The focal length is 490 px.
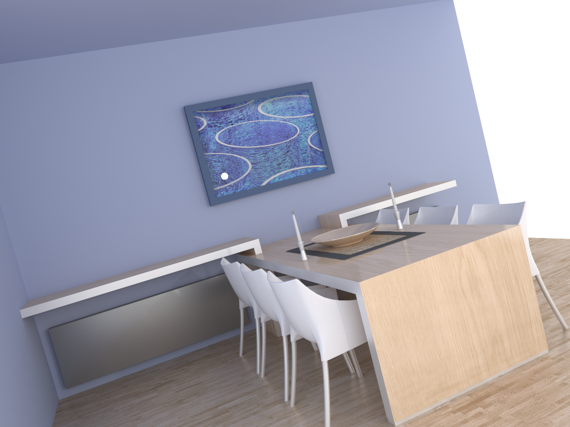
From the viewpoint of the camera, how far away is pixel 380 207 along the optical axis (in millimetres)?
4490

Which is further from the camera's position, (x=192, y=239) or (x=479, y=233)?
(x=192, y=239)

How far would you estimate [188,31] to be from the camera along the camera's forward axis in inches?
167

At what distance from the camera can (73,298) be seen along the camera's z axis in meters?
3.60

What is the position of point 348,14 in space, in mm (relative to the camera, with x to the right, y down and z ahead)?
(631, -1988, 4932)

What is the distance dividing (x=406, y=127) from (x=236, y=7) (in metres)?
2.16

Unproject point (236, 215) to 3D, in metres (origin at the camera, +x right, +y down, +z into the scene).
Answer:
(-0.44, 0.02, 4.51)

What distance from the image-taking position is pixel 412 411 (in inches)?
93.7

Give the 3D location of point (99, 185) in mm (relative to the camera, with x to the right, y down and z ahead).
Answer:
(-1545, -234, 4108)

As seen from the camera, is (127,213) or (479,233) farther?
(127,213)

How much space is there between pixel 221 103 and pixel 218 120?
0.16 metres

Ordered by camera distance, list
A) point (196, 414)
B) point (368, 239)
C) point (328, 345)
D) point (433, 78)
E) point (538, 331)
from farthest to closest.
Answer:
1. point (433, 78)
2. point (368, 239)
3. point (196, 414)
4. point (538, 331)
5. point (328, 345)

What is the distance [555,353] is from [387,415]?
39.7 inches

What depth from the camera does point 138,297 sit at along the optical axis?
13.8 feet

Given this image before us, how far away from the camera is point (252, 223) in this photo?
4551 millimetres

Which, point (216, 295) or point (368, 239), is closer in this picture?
point (368, 239)

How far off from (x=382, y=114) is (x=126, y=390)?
3.47m

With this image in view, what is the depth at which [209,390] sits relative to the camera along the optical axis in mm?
3378

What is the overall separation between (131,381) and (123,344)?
298 mm

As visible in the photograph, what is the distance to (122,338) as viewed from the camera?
13.4 ft

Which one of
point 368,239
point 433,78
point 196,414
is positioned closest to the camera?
point 196,414

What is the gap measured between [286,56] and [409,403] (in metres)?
3.40

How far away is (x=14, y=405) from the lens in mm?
2700
